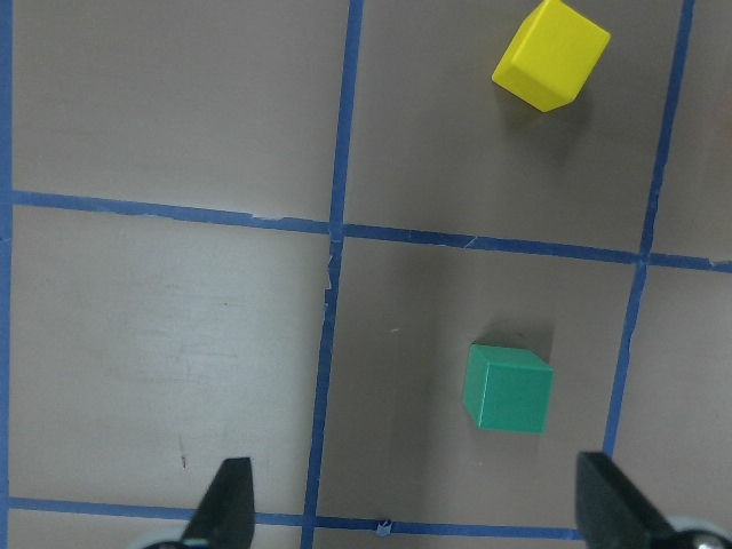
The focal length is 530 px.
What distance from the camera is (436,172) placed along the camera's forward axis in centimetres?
39.5

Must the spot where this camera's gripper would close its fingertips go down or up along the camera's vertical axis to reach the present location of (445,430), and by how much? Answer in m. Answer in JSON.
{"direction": "down", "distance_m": 0.068}

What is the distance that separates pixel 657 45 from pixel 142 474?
0.51 meters

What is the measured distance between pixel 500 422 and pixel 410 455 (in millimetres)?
90

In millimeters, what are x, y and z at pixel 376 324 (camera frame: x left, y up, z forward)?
(-5, -39, 410)

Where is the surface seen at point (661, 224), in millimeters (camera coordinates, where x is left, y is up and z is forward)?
(-227, 38, 412)

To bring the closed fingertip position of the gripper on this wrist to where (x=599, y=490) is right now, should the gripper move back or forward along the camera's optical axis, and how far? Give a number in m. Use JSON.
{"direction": "back", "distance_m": 0.030}

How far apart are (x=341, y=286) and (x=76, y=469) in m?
0.25

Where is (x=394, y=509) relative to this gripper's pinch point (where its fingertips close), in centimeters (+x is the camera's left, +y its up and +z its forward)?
(-0.7, -13.5, 27.4)

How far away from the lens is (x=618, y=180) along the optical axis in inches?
15.92

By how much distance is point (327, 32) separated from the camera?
37.5cm

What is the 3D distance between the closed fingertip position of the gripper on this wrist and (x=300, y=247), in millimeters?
257

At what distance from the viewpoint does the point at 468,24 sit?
38.0cm

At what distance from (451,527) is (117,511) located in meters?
0.27

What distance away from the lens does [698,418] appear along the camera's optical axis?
43.9cm

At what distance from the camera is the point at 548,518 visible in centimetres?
44.4

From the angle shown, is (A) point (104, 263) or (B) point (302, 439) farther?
(B) point (302, 439)

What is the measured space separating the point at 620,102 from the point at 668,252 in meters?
0.12

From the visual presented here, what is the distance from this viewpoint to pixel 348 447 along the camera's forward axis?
0.42 metres

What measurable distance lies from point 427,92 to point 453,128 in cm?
3.3

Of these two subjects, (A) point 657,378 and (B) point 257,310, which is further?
(A) point 657,378

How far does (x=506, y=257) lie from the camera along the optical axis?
408mm

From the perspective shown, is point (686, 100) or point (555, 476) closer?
point (686, 100)

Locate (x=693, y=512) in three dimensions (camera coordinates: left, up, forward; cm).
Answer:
(-27.7, -20.6, 45.2)

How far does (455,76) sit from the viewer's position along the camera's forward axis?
1.263 feet
